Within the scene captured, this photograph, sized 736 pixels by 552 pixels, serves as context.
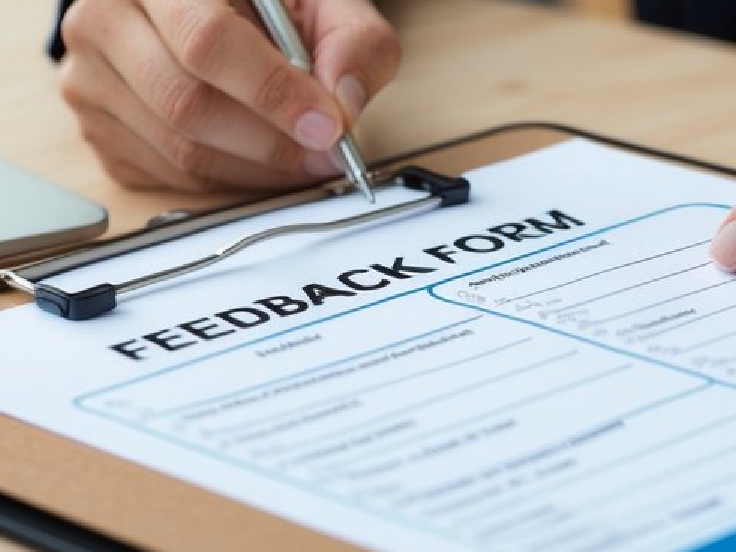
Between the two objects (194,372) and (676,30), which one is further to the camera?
(676,30)

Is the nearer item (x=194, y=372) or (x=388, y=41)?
(x=194, y=372)

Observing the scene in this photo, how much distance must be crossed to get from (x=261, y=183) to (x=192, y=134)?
0.14ft

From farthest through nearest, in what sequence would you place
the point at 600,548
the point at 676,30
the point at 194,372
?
the point at 676,30
the point at 194,372
the point at 600,548

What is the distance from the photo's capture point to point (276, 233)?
27.1 inches

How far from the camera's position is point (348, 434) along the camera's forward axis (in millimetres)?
534

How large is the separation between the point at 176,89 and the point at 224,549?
12.6 inches

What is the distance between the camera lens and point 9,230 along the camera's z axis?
719 mm

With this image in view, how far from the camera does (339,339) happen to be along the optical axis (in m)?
0.60

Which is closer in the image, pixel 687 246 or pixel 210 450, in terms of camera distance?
pixel 210 450

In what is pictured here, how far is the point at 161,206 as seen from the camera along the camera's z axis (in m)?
0.79

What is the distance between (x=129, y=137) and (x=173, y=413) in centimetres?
28

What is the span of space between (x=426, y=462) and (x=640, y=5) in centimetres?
87

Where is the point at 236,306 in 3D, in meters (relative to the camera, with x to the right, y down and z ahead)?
(-0.04, 0.01, 0.63)

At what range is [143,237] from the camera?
2.28 ft

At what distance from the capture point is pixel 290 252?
690mm

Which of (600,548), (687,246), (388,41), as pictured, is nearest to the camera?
(600,548)

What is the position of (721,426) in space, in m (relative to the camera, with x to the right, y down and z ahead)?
(0.10, 0.04, 0.53)

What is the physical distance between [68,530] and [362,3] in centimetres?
39

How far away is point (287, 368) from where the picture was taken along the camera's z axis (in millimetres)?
580

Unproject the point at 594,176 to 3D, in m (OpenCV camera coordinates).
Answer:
(0.09, -0.04, 0.78)

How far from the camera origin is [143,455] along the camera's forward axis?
524 mm

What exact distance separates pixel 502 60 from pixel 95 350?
0.46 meters
